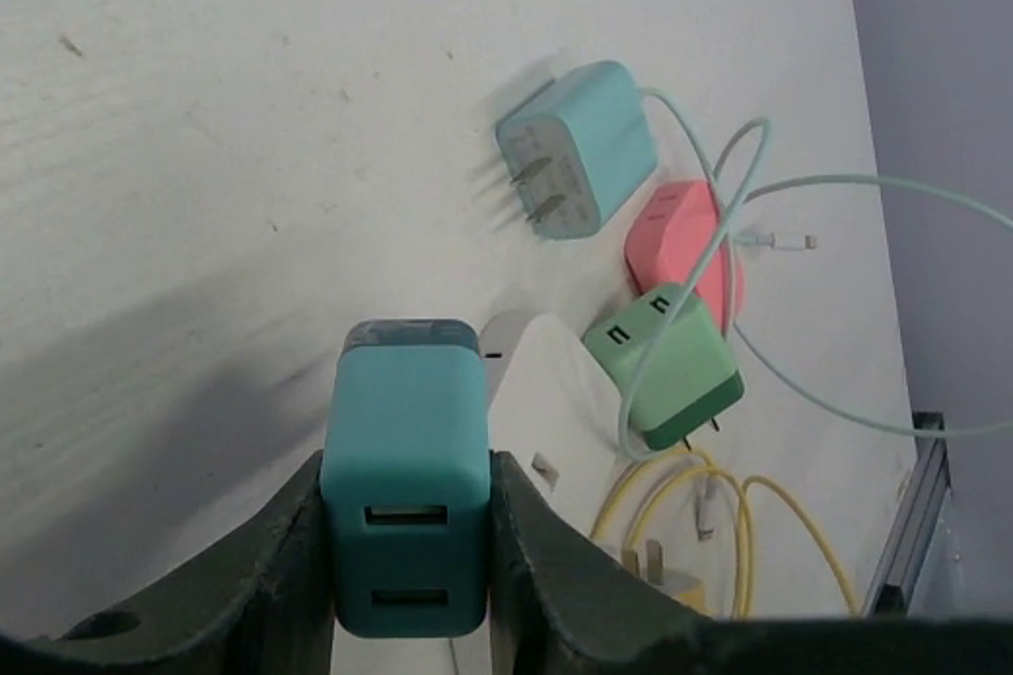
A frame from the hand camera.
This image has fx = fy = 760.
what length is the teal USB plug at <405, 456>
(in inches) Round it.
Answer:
I make the teal USB plug at <405, 456> about 2in.
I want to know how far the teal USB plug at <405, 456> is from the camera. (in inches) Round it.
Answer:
I'd estimate 5in.
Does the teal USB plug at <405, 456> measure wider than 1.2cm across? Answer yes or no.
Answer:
Yes
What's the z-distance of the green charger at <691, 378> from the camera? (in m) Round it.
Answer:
About 0.26m.
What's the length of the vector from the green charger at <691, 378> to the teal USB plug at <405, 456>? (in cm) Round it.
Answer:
Estimated: 17cm.
